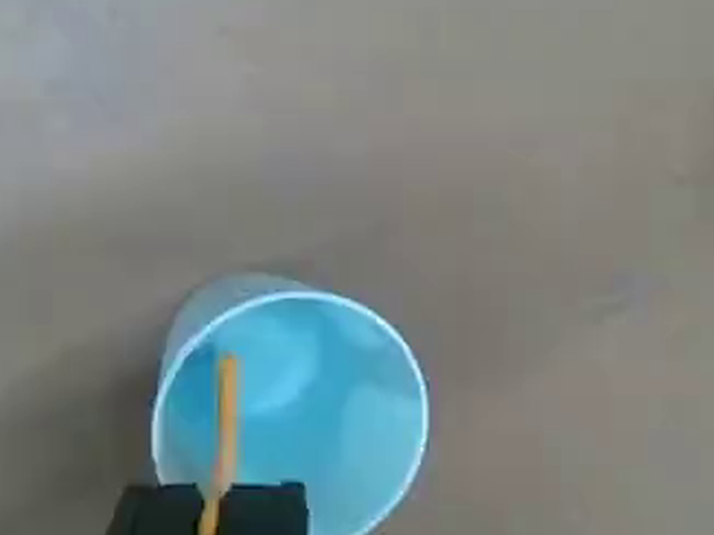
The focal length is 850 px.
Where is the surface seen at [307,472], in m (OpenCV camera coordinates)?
(-0.016, 0.065, 0.269)

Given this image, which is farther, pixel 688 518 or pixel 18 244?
pixel 688 518

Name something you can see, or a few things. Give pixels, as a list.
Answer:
- gray cup brush [222, 424]

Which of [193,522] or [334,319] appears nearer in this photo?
[193,522]

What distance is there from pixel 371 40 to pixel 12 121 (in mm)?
126

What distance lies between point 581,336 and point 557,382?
0.067 feet

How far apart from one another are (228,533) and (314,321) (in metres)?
0.170

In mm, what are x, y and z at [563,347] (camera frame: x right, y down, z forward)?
(80, 31, 343)

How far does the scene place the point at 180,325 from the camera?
0.859 feet

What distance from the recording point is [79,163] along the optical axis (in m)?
0.276

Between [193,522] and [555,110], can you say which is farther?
[555,110]

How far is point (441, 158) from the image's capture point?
31.5 centimetres

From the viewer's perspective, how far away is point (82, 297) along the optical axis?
28.3 centimetres

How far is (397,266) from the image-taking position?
316 mm

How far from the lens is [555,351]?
13.46 inches

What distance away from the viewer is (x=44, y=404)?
284mm

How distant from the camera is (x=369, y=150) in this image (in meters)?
0.306

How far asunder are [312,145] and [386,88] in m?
0.034
